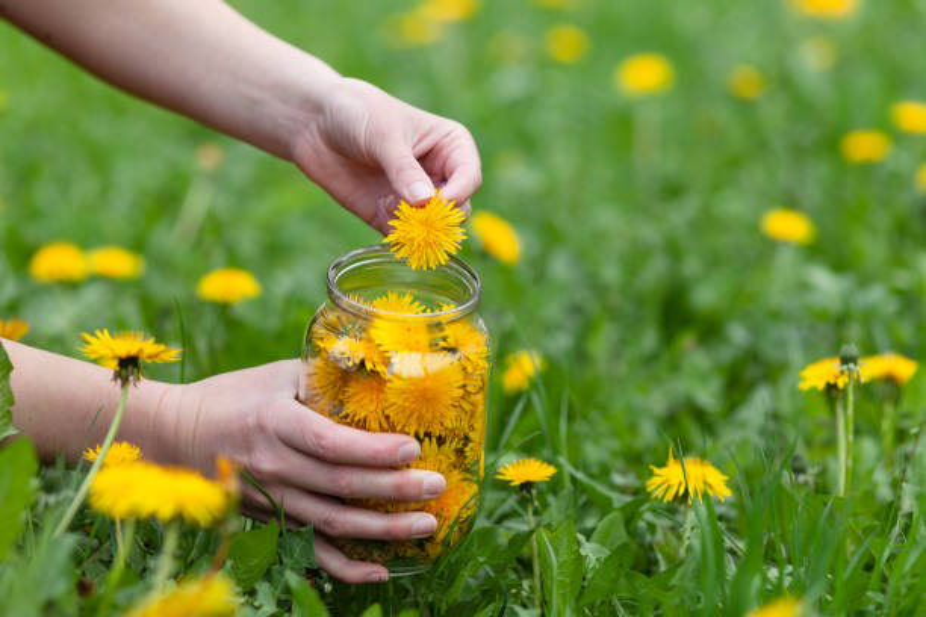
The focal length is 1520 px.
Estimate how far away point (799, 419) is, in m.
0.875
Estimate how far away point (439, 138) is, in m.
0.733
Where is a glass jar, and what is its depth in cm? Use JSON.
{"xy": [406, 381], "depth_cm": 63.4}
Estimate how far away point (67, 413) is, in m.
0.697
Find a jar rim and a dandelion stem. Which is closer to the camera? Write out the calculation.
Jar rim: at (389, 256), depth ≈ 70.6 cm
Dandelion stem: at (96, 465), depth ≈ 59.4 cm
Depths: 59.4 < 70.6
Closer to the camera: dandelion stem
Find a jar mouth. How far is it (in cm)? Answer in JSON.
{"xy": [401, 280], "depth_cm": 72.6}
